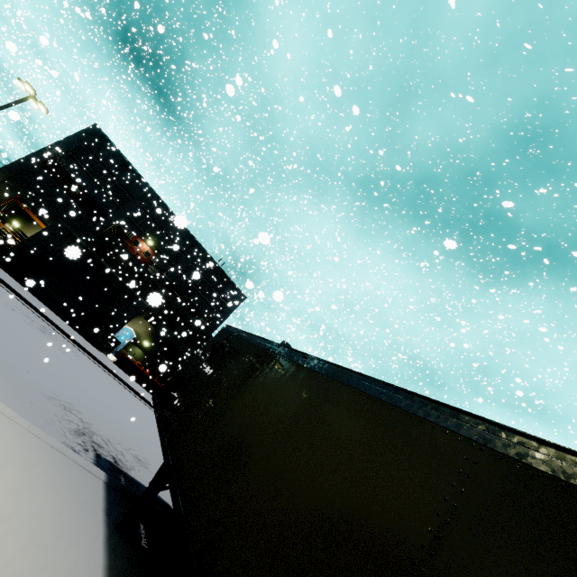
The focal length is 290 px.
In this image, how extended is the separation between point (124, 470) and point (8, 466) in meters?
4.58

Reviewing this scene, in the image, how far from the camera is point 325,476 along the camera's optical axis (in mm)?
2953

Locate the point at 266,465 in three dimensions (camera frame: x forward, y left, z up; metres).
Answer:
(3.55, 0.27, -2.18)

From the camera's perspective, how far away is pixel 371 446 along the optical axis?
2.89m

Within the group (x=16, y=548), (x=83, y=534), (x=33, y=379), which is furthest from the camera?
(x=33, y=379)

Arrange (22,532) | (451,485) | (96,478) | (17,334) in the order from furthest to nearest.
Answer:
(17,334) → (96,478) → (22,532) → (451,485)

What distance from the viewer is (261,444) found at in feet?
12.8

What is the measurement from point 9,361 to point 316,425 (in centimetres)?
938

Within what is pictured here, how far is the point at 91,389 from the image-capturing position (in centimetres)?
1245

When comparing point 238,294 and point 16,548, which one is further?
point 238,294

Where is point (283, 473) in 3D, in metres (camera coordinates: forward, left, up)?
(3.30, 0.06, -2.12)

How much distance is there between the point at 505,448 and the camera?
2197 mm

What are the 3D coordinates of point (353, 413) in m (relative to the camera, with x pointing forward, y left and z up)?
(3.35, -0.76, -1.45)

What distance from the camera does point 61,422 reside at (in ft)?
24.3

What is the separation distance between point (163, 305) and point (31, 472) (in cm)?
3033

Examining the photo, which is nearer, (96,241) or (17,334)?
(17,334)

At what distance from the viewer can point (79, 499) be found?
4707mm

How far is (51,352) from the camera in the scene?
491 inches

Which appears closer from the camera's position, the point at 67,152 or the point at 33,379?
the point at 33,379

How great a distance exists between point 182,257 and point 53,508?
32.5 metres

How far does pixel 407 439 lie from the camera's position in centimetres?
272

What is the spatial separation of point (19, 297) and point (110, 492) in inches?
672

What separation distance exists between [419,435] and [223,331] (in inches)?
269
